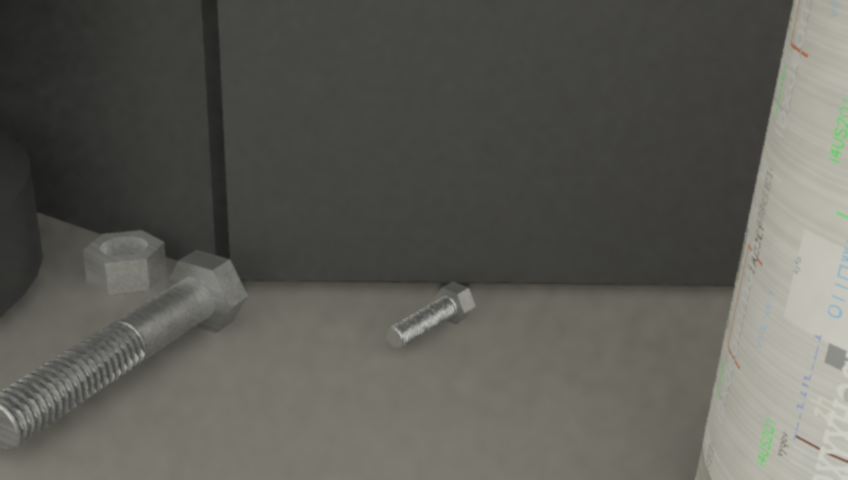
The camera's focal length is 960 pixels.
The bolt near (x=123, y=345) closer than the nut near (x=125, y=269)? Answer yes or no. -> Yes
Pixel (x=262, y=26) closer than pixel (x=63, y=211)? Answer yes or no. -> Yes
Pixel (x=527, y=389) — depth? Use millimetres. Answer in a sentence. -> Along the camera's viewing axis, pixel (x=527, y=389) is 236 millimeters out.
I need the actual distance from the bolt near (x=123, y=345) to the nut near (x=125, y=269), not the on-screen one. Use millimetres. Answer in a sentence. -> The Euclidean distance from the bolt near (x=123, y=345) to the nut near (x=125, y=269) measures 49 millimeters.
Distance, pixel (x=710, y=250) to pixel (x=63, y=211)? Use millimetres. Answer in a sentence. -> The Euclidean distance from pixel (x=710, y=250) to pixel (x=63, y=211) measures 201 millimeters.
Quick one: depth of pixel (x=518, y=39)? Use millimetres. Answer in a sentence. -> Pixel (x=518, y=39) lies at roughly 249 millimeters from the camera.
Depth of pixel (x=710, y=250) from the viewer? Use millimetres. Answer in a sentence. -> Pixel (x=710, y=250) appears at a camera distance of 279 millimeters.
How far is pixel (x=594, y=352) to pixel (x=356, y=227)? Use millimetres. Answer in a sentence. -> Measured point to point, pixel (x=594, y=352) and pixel (x=356, y=227) are 73 millimeters apart.
